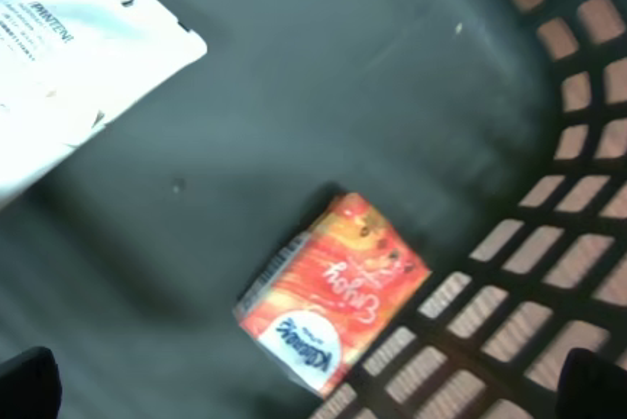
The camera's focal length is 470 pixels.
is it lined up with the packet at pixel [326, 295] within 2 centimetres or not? nope
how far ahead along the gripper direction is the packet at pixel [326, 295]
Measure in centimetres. 9.5
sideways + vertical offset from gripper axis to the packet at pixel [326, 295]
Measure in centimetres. right 1.1, down 5.0
